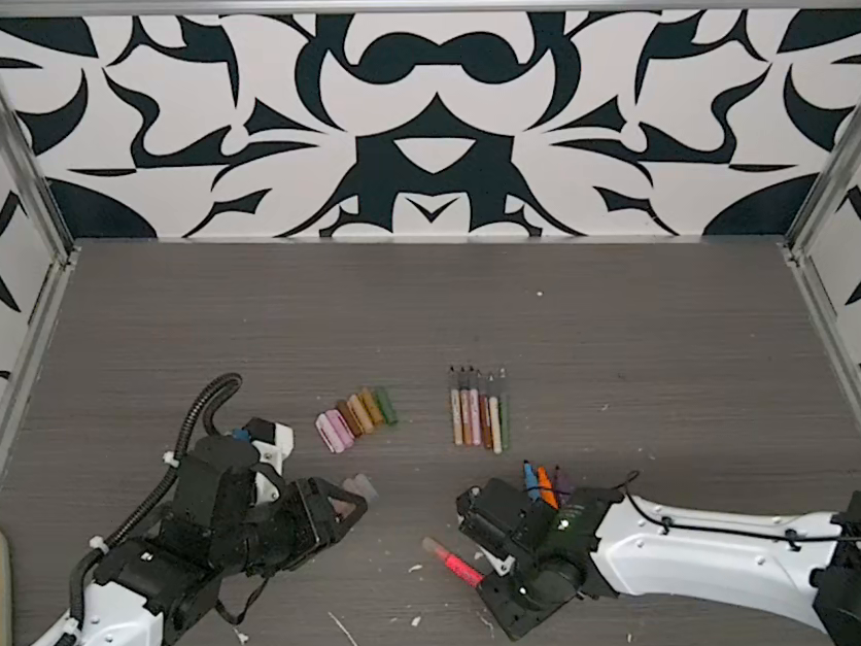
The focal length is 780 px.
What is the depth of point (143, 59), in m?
1.031
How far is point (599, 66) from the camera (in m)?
1.048
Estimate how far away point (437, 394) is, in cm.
104.4
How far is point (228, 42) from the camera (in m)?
1.016
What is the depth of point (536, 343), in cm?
114.3
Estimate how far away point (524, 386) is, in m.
1.067
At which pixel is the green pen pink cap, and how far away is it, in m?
(506, 413), 1.024 m
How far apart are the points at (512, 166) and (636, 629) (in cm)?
66.0
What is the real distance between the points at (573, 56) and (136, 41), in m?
0.572
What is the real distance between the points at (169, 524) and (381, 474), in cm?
36.7
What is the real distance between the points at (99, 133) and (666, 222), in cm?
88.3
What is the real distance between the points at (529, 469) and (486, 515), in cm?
28.4
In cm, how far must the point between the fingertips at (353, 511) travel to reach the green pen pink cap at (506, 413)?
28.7
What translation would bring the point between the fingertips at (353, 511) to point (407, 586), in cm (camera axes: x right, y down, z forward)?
5.7, 10.2, 6.8
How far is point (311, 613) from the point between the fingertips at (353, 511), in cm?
14.4
